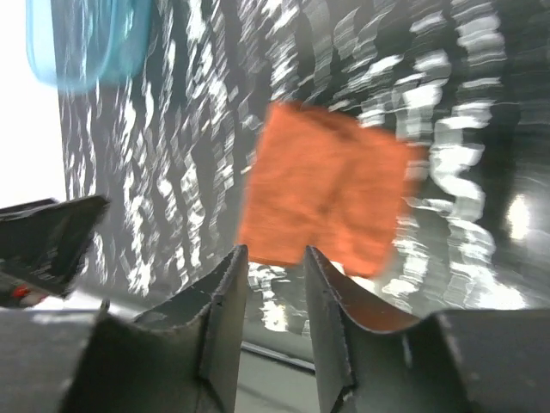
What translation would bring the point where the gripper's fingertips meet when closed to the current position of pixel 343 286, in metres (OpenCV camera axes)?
(0.020, 0.003, -0.052)

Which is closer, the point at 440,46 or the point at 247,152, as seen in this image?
the point at 440,46

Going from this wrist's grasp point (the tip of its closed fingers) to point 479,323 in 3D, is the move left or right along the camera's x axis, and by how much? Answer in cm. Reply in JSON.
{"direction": "right", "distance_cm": 2.2}

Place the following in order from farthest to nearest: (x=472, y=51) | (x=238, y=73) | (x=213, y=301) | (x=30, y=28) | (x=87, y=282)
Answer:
(x=87, y=282)
(x=30, y=28)
(x=238, y=73)
(x=472, y=51)
(x=213, y=301)

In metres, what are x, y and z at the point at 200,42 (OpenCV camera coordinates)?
(-0.101, -0.216, 0.432)

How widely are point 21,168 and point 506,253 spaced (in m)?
0.79

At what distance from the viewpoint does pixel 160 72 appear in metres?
0.48

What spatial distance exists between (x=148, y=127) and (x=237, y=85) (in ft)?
0.60

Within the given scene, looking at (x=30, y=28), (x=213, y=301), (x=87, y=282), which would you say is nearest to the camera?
(x=213, y=301)

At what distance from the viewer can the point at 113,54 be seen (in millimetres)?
459

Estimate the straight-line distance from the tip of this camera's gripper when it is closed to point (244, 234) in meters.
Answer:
0.18

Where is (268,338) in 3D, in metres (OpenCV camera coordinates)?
(-0.012, 0.160, 0.418)

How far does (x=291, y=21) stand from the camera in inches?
14.01

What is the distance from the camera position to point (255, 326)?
0.43 metres

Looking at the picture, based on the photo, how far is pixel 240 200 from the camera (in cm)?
42.1

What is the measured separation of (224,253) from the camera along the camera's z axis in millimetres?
445

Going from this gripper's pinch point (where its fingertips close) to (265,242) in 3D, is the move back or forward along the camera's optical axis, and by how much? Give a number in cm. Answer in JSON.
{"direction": "forward", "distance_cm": 17.1}

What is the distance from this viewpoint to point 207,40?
425mm

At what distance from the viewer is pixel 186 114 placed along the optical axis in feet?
1.50

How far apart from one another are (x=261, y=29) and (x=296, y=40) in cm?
5.0

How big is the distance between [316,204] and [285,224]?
0.124 ft

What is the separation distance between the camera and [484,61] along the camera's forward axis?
265 millimetres

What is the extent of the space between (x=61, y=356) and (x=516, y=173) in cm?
31.2

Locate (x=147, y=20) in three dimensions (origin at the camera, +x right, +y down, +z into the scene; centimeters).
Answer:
(-19.0, -27.4, 48.1)

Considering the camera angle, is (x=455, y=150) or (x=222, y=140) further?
(x=222, y=140)

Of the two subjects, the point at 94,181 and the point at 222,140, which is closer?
the point at 222,140

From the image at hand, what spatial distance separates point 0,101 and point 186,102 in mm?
424
